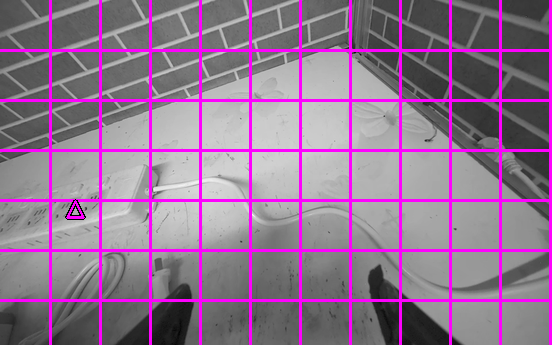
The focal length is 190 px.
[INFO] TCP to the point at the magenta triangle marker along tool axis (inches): 6.0
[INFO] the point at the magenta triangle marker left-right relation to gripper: left
